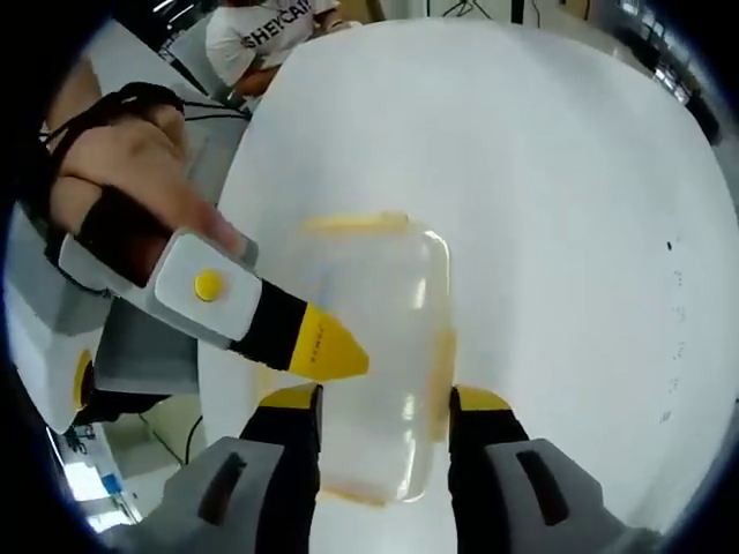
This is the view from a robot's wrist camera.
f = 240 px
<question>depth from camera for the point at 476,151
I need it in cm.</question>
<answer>20.2 centimeters</answer>
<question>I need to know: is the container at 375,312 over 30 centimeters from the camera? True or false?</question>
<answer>False</answer>
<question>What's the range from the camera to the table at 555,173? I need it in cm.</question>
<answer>17.9 centimeters</answer>
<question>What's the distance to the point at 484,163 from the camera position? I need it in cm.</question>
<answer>19.9 centimeters</answer>
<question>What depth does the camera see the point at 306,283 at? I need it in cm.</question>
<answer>22.2 centimeters</answer>
